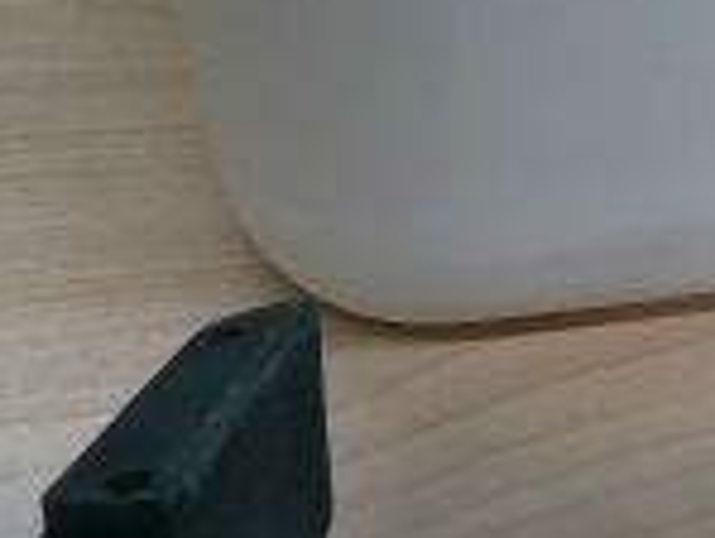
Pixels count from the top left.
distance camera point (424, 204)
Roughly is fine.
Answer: 0.14 meters.
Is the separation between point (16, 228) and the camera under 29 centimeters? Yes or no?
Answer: Yes.
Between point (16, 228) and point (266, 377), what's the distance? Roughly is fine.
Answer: 0.11 meters.
